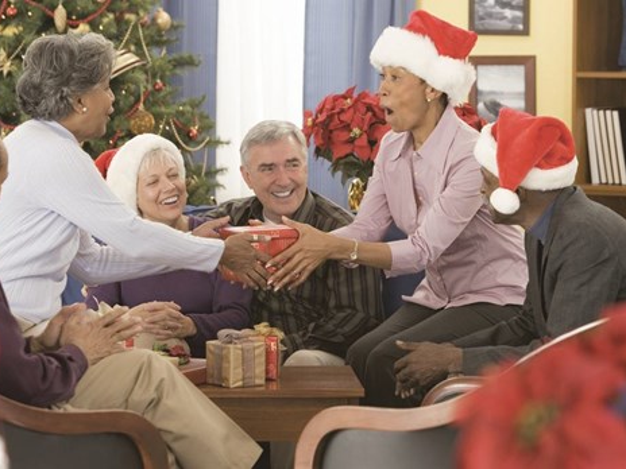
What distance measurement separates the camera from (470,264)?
4087 mm

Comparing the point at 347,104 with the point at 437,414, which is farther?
the point at 347,104

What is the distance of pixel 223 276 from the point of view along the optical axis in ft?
13.4

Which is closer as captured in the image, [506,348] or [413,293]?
[506,348]

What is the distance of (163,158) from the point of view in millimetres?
4207

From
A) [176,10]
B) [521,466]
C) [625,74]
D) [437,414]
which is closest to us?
[521,466]

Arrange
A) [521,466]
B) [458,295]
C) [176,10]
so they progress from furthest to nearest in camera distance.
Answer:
[176,10] > [458,295] > [521,466]

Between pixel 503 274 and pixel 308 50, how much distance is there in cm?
347

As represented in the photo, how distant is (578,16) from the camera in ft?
18.4

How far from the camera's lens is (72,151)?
336 cm

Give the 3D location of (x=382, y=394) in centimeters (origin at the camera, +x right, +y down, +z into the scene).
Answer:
(20, 47, 404)

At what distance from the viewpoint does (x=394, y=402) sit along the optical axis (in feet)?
13.3

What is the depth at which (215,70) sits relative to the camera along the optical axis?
23.9 feet

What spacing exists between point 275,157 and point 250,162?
0.09m

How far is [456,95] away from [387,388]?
913 millimetres

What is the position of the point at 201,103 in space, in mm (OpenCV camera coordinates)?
(-534, -631, 6595)

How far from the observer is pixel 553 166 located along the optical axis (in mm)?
3239

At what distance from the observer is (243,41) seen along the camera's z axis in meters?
7.33

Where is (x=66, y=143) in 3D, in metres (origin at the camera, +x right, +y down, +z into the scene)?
(-0.60, -0.22, 3.37)

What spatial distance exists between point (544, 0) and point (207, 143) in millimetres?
2018

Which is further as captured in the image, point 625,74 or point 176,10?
point 176,10

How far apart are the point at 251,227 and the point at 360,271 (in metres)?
0.42

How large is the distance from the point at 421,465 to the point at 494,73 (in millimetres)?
5055
